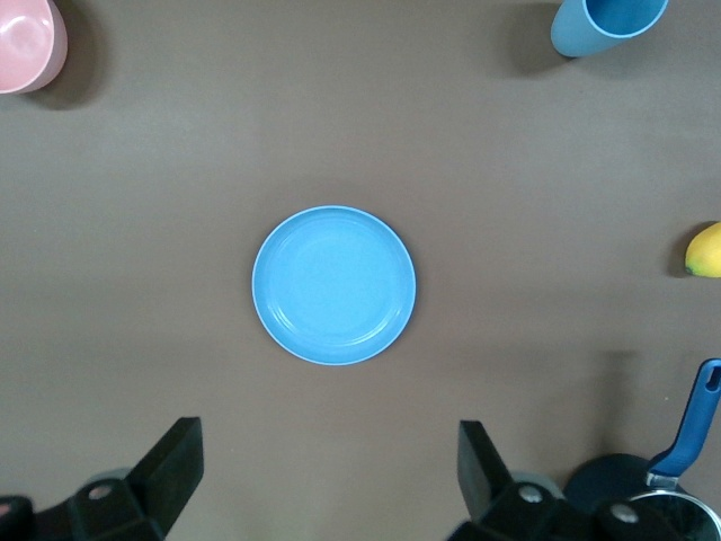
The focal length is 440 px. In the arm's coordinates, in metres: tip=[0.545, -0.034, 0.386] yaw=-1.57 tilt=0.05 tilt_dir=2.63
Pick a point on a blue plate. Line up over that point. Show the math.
Blue plate: at (334, 276)
Where the gripper would land: (359, 271)
Offset right in the image ≈ -0.031 m
Offset up in the image ≈ -0.006 m
Image right, in the arm's axes = (cos(yaw), sin(yaw)) = (cos(-1.57), sin(-1.57)) = (0.001, -1.000)
Image up, in the arm's axes = (-sin(yaw), cos(yaw)) = (1.000, 0.001)
Move = offset right × image right + offset up × image up = -0.031 × (0.001, -1.000) + (-0.006) × (1.000, 0.001) = (-0.006, 0.031) m
Goal = tip + move = (0.545, -0.034) + (-0.006, 0.031) = (0.539, -0.003) m
Distance to move = √((-0.006)² + 0.031²) = 0.032 m
Lined up already (within 0.02 m)? 0.032 ≥ 0.02, so no
